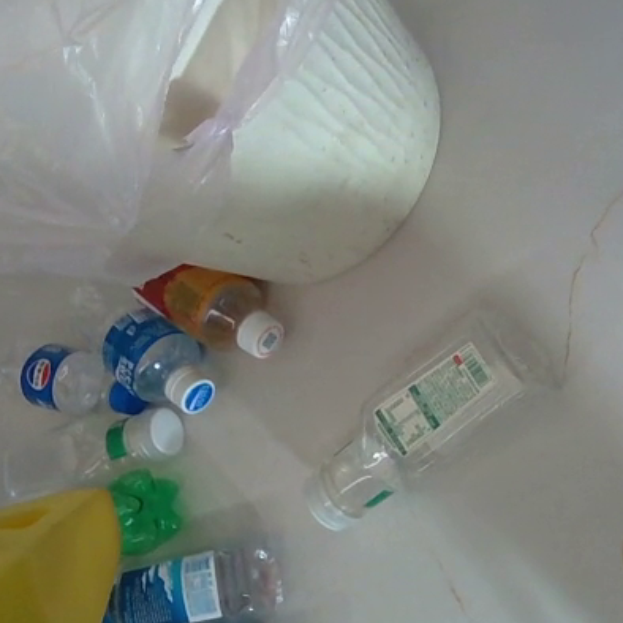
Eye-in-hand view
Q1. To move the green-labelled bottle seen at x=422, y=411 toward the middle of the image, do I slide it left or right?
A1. left

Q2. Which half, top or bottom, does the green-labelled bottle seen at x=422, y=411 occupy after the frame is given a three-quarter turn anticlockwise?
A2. bottom

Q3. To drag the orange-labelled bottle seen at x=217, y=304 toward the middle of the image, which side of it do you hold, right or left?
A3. right

